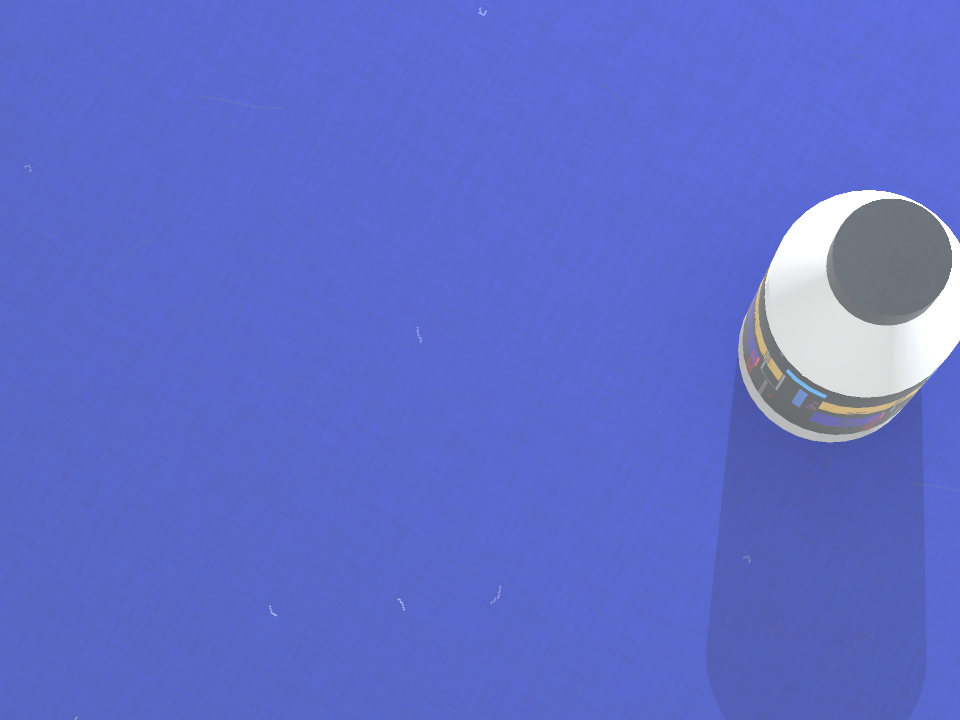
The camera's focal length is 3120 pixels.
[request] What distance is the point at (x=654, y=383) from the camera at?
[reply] Roughly 91cm
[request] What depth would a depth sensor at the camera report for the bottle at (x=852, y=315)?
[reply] Roughly 79cm
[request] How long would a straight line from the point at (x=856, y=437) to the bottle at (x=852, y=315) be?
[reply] Roughly 12cm
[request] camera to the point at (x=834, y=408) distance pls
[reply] Roughly 85cm
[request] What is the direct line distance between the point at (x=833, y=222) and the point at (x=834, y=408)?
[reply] Roughly 7cm
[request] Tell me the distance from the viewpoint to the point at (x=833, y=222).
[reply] Roughly 81cm
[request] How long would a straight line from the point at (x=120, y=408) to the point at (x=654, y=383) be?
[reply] Roughly 16cm
